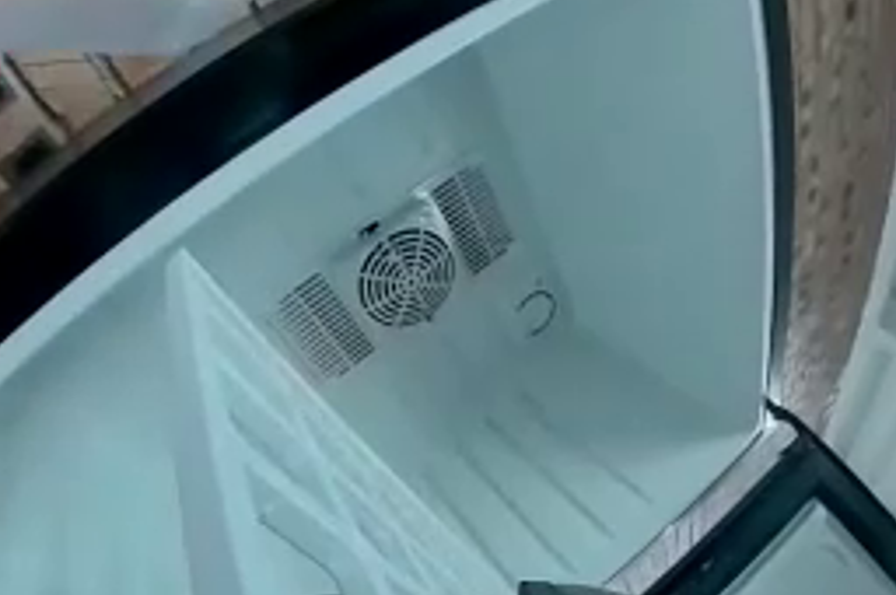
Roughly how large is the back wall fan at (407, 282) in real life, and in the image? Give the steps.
True size ≈ 8.3 cm
Edge pixels: (407, 225), (407, 327)
Size in the image = 327 - 225 = 102 px
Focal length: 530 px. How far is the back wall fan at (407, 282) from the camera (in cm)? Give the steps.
Depth = focal length × true size / size in the image = 530 × 8.3 / 102 = 43.1 cm
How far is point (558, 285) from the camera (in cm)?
49.4
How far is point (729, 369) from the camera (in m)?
0.365
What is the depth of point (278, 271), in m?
0.356
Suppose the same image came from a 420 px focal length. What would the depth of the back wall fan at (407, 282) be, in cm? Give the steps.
Depth = focal length × true size / size in the image = 420 × 8.3 / 102 = 34.2 cm
